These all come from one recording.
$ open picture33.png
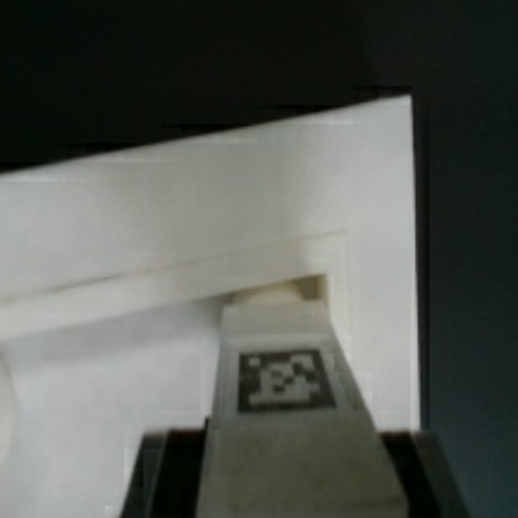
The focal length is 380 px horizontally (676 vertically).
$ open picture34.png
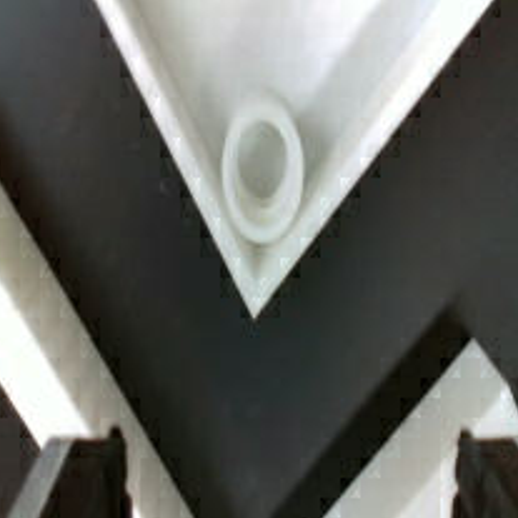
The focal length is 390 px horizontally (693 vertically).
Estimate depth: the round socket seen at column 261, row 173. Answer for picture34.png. 18.2 centimetres
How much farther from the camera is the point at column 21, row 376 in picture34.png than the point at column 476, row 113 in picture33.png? 2.9 centimetres
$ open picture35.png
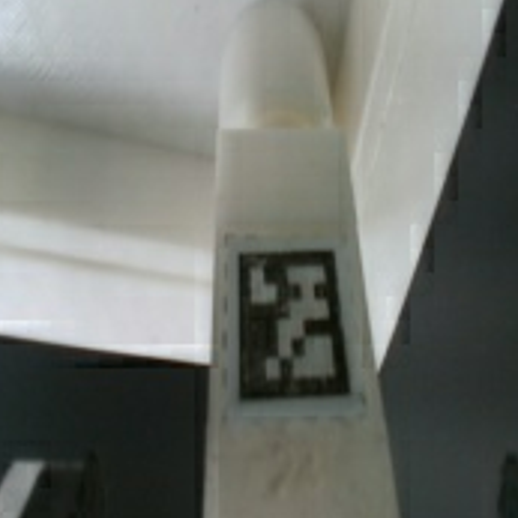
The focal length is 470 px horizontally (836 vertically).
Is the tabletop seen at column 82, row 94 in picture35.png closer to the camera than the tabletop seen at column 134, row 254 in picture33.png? nope
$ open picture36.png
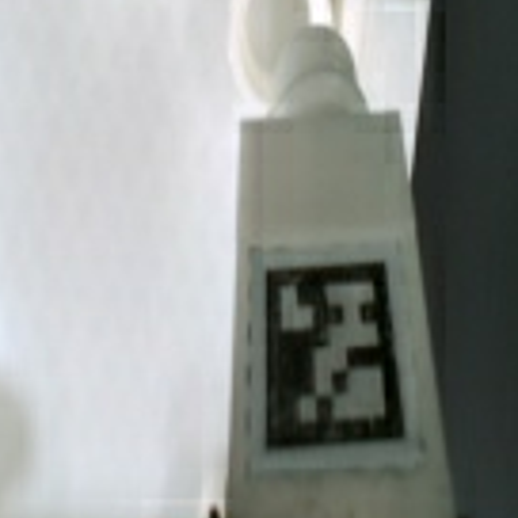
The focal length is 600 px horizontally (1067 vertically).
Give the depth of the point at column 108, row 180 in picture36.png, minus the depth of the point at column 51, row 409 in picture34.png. 4.8 centimetres
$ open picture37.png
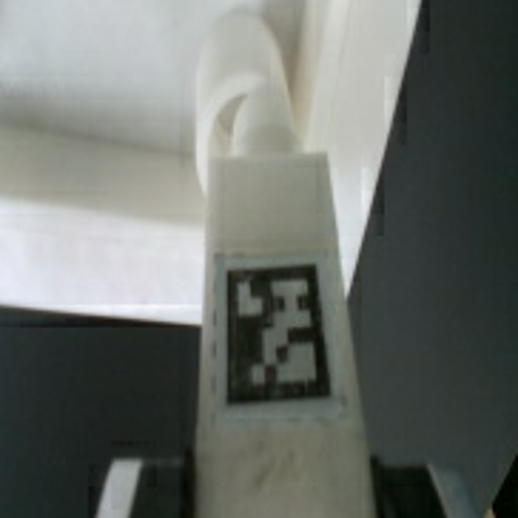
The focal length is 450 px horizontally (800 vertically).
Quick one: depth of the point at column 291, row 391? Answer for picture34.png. 20.1 centimetres
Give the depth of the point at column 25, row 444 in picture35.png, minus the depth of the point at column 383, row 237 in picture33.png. 10.4 centimetres
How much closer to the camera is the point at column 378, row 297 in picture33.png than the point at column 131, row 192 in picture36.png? 10.2 centimetres
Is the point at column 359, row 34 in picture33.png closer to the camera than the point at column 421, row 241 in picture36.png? yep
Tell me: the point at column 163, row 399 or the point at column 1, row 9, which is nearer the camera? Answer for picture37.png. the point at column 1, row 9
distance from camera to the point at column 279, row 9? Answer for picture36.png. 20.6 centimetres
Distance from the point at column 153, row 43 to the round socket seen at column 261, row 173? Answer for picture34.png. 5.6 centimetres
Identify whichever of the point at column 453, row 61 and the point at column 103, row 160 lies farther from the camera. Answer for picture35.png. the point at column 103, row 160
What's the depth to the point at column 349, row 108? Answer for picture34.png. 17.7 centimetres
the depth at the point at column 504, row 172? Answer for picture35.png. 16.4 centimetres
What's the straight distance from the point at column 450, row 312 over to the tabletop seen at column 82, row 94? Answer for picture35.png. 14.6 centimetres
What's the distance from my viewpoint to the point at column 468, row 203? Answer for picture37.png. 19.8 centimetres
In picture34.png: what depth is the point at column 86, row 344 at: 18.6 centimetres
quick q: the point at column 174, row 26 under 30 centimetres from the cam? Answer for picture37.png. yep
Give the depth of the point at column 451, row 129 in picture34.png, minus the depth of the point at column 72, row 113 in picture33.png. 4.5 centimetres
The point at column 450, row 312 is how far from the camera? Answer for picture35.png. 19.2 centimetres
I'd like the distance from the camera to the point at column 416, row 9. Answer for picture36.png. 19.7 centimetres
